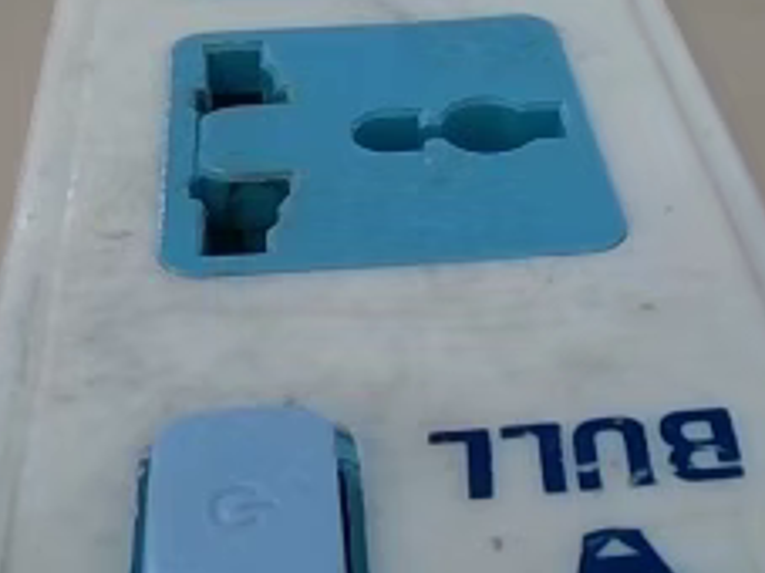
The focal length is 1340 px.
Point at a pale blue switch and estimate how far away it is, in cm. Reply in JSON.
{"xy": [247, 537], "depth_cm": 6.9}
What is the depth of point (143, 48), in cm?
11.5
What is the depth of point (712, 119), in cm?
10.2
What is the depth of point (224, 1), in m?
0.120
